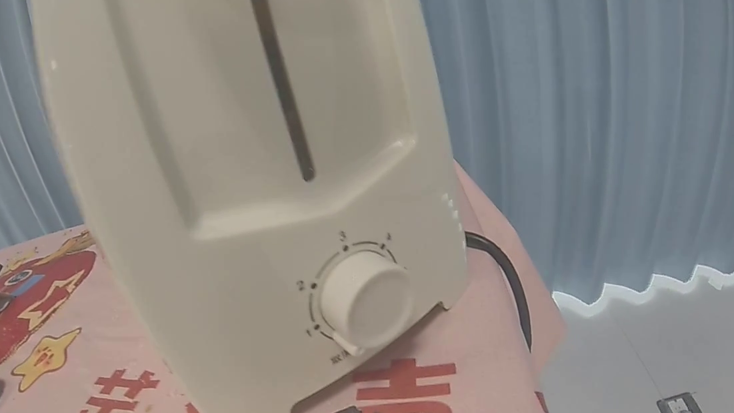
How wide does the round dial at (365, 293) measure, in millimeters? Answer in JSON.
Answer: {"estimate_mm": 28}
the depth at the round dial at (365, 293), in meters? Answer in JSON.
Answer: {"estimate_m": 0.098}
